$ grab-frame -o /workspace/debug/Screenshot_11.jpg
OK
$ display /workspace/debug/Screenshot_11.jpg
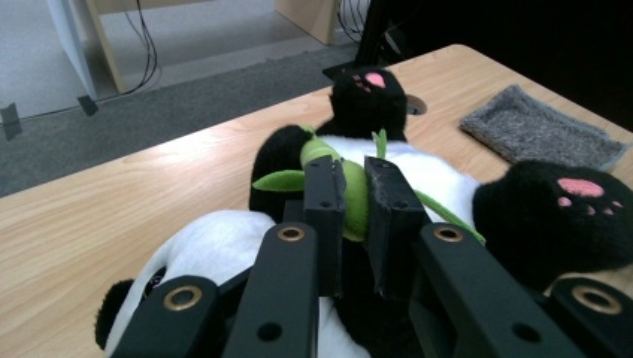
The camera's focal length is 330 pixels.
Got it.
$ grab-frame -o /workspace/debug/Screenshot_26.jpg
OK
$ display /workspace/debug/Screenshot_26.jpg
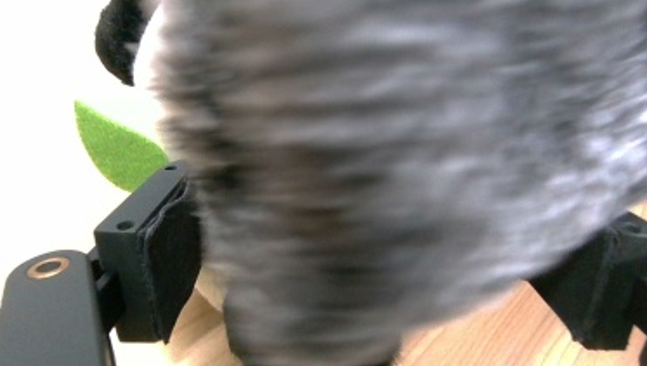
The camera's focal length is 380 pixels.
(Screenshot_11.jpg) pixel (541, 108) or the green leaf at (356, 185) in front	the green leaf at (356, 185)
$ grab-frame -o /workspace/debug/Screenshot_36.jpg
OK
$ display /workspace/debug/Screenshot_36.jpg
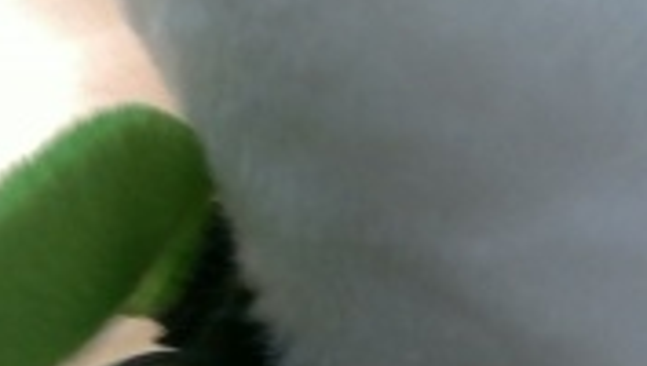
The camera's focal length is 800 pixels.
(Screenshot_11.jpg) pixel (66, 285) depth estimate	22.7 cm
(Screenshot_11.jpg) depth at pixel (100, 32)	122.0 cm
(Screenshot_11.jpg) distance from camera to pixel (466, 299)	5.4 cm
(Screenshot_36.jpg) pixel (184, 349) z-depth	8.1 cm
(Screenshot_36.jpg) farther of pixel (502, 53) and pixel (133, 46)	pixel (133, 46)
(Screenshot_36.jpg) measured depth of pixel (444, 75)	4.8 cm
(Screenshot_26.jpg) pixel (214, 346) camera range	12.5 cm
